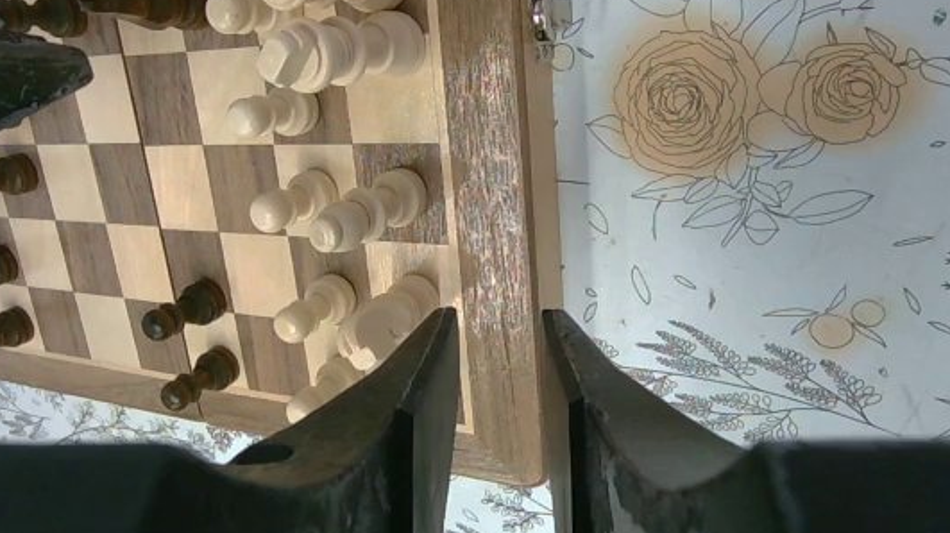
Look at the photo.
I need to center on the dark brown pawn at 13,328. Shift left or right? left
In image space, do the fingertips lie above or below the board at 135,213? below
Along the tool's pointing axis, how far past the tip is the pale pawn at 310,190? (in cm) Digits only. 6.8
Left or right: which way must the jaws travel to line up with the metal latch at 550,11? right
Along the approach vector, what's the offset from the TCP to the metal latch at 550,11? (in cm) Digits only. 8.8
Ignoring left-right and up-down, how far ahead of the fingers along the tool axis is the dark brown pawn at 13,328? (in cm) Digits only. 8.3
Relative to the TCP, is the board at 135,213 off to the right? no
